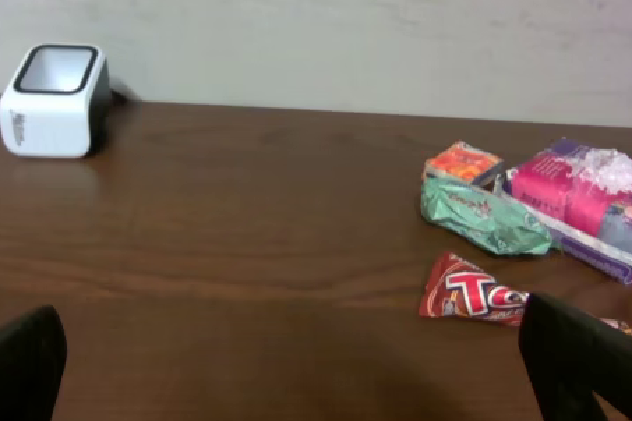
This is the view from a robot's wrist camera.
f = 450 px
(1) Does the green packet at x=493, y=220 measure under 64 millimeters across? (Y/N)
Solution: Y
(2) From what you can see on screen, is the red candy bar at x=465, y=294 up or down from the green packet at x=493, y=220?
Solution: Down
(3) For the green packet at x=493, y=220 to end up horizontally centred in the image, which way sideways does it need to move?
Solution: Left
(4) Move the red candy bar at x=465, y=294, not the camera: which way, horizontally, gets it centred in the image?
Solution: Left
